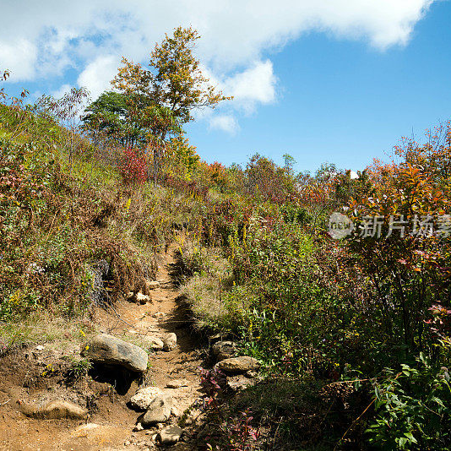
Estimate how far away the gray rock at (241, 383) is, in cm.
384.0
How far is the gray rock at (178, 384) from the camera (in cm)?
439.3
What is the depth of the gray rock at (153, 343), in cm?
521.5
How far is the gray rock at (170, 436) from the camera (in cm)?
333.4
